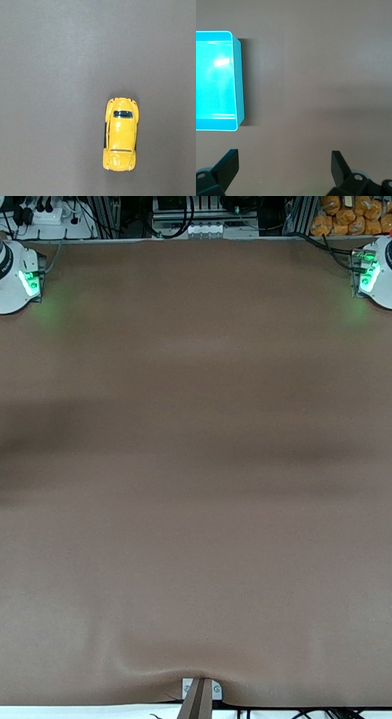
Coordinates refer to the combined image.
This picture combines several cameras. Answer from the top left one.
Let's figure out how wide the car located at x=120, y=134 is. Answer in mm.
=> I'd estimate 44mm.
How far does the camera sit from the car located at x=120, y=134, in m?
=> I'd say 0.340m.
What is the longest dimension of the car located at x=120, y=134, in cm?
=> About 10.6cm, I think.
